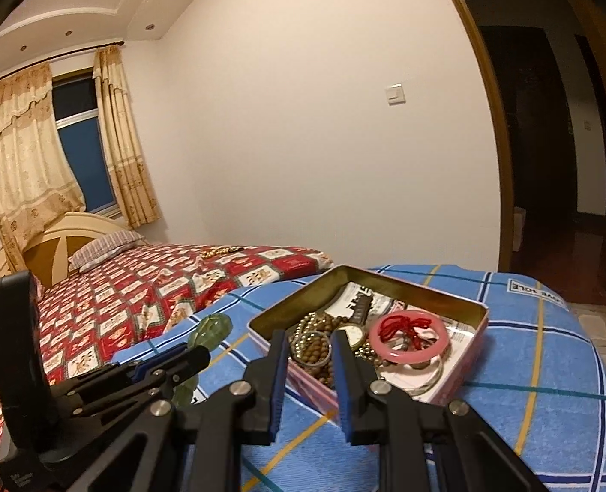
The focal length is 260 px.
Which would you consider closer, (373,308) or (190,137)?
(373,308)

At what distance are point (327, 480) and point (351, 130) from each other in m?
1.379

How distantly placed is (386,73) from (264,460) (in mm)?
1389

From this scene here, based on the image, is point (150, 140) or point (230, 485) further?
point (150, 140)

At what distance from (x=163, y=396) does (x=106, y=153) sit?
7.729ft

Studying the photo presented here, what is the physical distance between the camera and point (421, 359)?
0.190m

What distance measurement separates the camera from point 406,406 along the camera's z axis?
60 mm

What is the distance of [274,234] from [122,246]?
111.6cm

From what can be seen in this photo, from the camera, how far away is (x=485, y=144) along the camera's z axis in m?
0.887

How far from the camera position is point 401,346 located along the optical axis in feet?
0.722

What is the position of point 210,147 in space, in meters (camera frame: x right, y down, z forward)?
(-0.745, -0.811, 1.938)

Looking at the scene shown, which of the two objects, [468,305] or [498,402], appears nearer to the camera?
[498,402]

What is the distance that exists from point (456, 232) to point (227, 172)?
162.7 centimetres

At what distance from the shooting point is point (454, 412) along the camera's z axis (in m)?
0.055

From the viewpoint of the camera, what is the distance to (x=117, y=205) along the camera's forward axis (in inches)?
70.55

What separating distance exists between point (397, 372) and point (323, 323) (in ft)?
0.312

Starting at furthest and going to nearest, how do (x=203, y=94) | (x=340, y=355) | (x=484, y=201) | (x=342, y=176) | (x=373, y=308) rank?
(x=203, y=94) > (x=342, y=176) > (x=484, y=201) > (x=373, y=308) > (x=340, y=355)

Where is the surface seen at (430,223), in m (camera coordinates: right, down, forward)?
(0.632, -0.122, 1.200)

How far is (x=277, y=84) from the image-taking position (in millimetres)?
1378

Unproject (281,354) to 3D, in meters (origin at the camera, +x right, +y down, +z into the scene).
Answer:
(-0.008, 0.042, 0.095)

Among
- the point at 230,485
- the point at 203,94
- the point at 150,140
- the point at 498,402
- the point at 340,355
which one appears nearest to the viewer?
the point at 230,485

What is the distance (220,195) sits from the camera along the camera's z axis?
2.100 metres

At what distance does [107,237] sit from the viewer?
1.534 meters
